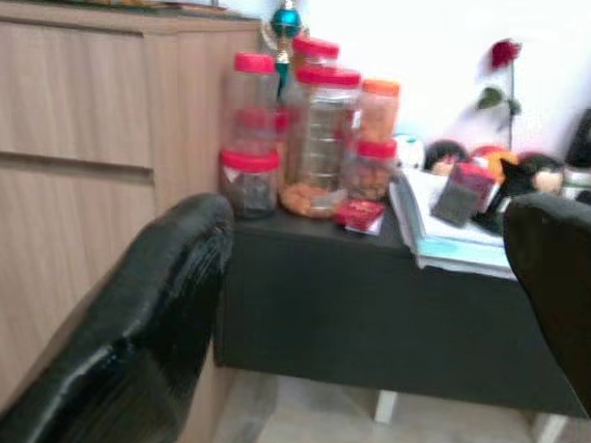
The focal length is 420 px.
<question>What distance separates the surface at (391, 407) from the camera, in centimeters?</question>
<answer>Approximately 95.9 cm.</answer>
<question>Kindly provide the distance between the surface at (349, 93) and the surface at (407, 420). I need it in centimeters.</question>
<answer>Approximately 77.8 cm.</answer>
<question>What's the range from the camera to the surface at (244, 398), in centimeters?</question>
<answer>Approximately 101.7 cm.</answer>
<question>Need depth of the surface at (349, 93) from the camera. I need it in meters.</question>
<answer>Approximately 0.693 m.</answer>
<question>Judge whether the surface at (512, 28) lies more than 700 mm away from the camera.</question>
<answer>Yes.</answer>
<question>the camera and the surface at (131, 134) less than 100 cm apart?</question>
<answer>Yes.</answer>
